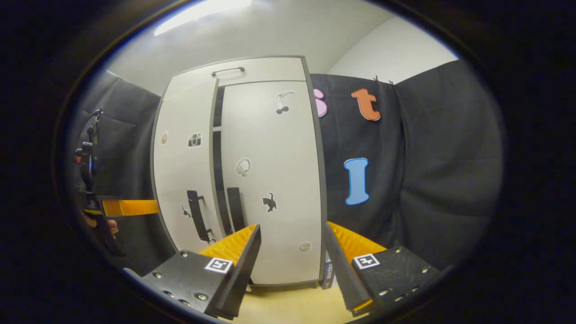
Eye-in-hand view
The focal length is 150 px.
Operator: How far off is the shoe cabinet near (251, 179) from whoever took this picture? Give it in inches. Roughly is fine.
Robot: 14 inches
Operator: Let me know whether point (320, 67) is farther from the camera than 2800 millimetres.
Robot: no
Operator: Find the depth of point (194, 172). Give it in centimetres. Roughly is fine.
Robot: 29 centimetres
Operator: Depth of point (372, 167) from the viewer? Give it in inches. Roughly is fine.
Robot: 31 inches
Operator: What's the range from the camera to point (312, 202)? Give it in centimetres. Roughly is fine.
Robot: 37 centimetres
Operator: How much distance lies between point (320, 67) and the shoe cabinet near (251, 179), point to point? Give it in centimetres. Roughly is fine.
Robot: 220 centimetres
